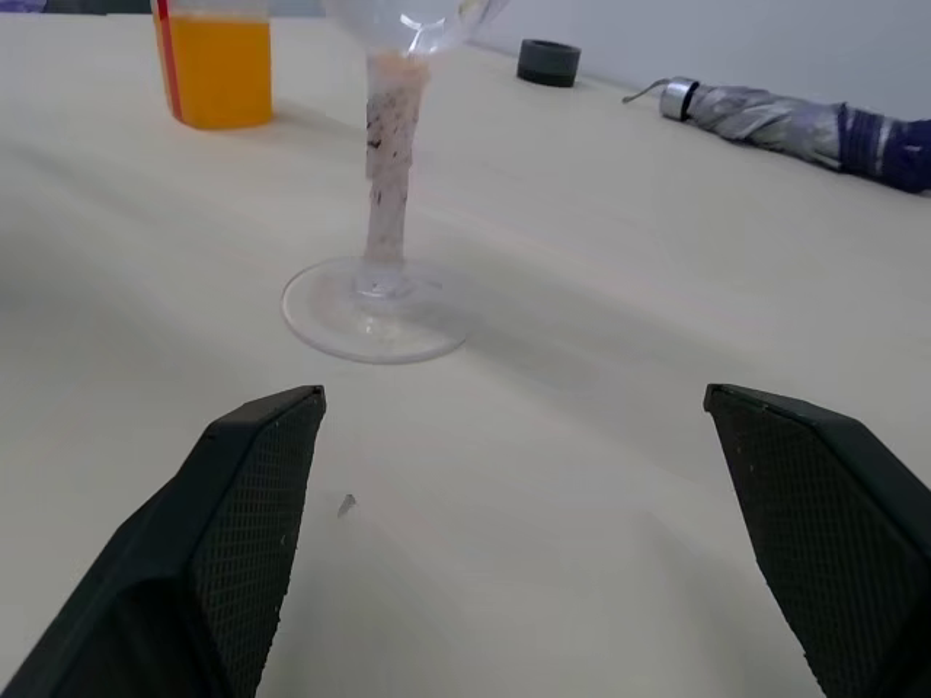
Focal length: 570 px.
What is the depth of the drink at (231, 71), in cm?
32.8
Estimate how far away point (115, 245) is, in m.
0.214
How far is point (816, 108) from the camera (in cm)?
47.2
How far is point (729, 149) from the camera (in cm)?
48.4
